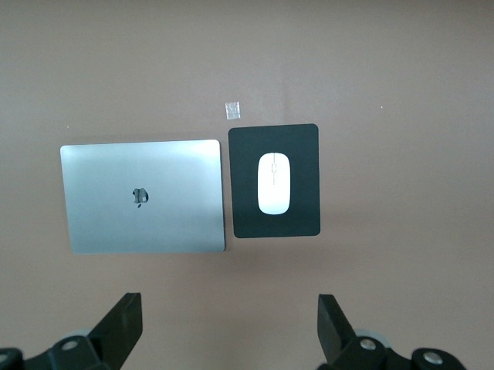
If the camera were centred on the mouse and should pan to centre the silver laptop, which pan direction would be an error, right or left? right
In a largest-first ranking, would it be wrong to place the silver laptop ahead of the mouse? no
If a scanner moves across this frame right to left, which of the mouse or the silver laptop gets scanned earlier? the mouse
